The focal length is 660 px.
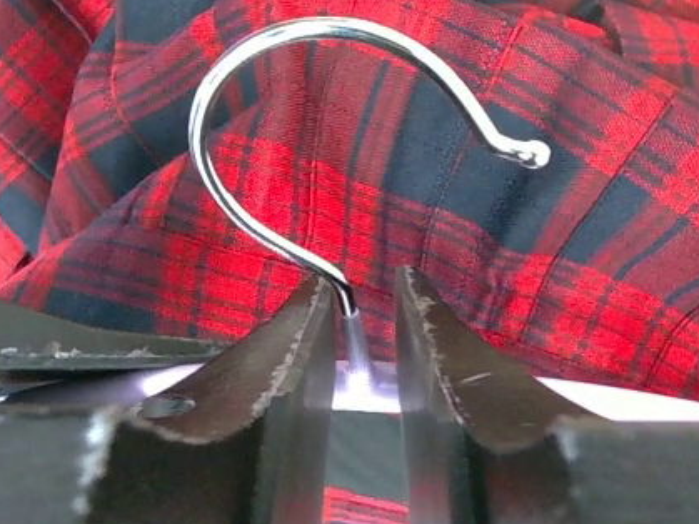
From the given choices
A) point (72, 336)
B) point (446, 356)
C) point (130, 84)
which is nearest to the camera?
point (446, 356)

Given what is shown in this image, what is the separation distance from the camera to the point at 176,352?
0.174 metres

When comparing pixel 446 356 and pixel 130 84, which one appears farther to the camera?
pixel 130 84

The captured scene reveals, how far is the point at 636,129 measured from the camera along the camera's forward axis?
188 mm

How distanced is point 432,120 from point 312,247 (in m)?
0.057

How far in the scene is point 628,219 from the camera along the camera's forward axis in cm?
19.7

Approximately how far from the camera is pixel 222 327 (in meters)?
0.206

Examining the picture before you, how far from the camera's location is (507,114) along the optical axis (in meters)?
0.203

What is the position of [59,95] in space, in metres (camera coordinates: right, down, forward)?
(-0.131, -0.076, 0.296)

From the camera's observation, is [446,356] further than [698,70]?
No

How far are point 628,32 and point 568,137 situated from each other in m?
0.048

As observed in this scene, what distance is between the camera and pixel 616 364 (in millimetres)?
212

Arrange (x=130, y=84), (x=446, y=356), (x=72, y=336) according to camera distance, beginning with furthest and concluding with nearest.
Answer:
(x=130, y=84) > (x=72, y=336) > (x=446, y=356)

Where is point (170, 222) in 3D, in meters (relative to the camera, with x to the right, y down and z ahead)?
(-0.056, -0.013, 0.205)

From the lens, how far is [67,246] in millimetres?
219

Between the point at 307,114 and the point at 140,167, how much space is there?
3.20 inches

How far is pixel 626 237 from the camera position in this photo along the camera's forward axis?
0.656ft

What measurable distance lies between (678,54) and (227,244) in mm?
158

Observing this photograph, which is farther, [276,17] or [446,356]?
[276,17]

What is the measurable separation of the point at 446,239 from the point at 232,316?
0.075 metres

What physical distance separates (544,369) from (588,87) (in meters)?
0.091

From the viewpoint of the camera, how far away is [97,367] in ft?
0.531

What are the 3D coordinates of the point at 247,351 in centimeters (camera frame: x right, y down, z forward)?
(-1.6, 1.3, 10.3)
